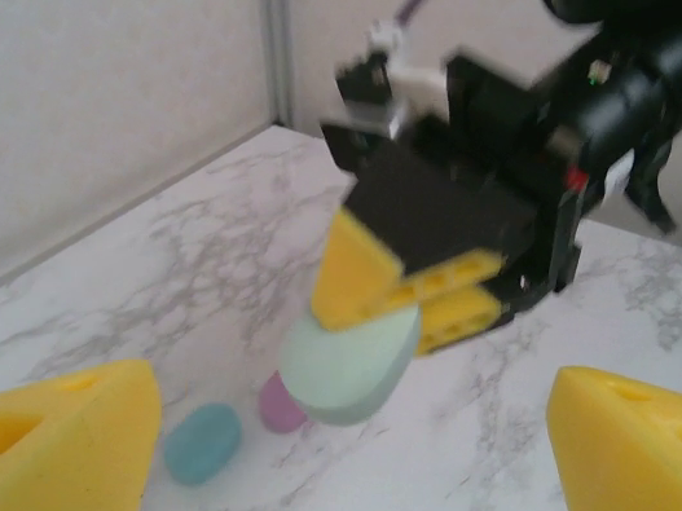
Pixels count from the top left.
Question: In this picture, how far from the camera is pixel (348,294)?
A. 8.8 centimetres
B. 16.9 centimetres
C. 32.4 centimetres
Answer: B

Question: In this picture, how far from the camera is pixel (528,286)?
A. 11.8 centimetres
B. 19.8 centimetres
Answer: B

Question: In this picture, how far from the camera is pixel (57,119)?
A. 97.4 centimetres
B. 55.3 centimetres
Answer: B

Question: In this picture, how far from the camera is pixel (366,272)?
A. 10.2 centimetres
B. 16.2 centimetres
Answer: B

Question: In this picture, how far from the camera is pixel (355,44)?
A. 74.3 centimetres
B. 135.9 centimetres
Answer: A

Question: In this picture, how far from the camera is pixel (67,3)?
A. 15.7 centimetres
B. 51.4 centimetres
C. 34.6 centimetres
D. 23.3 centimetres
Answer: B

